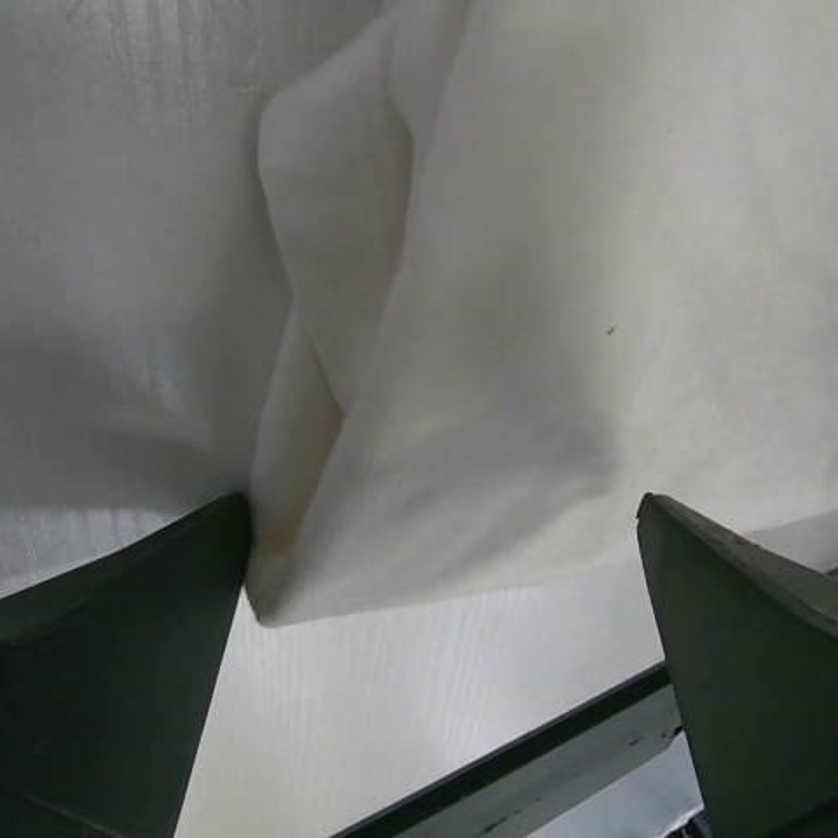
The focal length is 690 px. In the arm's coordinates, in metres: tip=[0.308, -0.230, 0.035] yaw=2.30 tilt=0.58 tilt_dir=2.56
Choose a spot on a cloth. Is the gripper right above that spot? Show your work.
Cloth: at (601, 243)
Going straight down, the gripper lands at: (427, 516)
Offset right in the image: about 0.032 m
Offset up in the image: about 0.058 m
Image right, in the arm's axes = (cos(yaw), sin(yaw)) = (cos(2.30), sin(2.30)) = (-0.666, 0.746)
Image up, in the arm's axes = (-sin(yaw), cos(yaw)) = (-0.746, -0.666)
Move = offset right * image right + offset up * image up = 0.032 * (-0.666, 0.746) + 0.058 * (-0.746, -0.666) = (-0.065, -0.015) m
Goal = tip + move = (0.308, -0.230) + (-0.065, -0.015) = (0.243, -0.245) m
Length of the move = sqrt((-0.065)^2 + (-0.015)^2) = 0.067 m
Lined up (within 0.02 m)? 0.067 >= 0.02, so no
